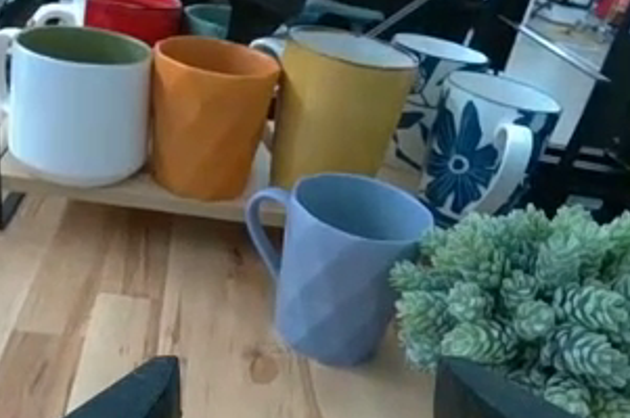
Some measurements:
For this image, determine the depth of the potted spiky plant at pixel 536,293.
33.3 cm
real length of the orange mug at pixel 216,78?
12.4 cm
Please compare the orange mug at pixel 216,78 and the green mug at pixel 206,15 and say which is nearer to the camera.
the orange mug
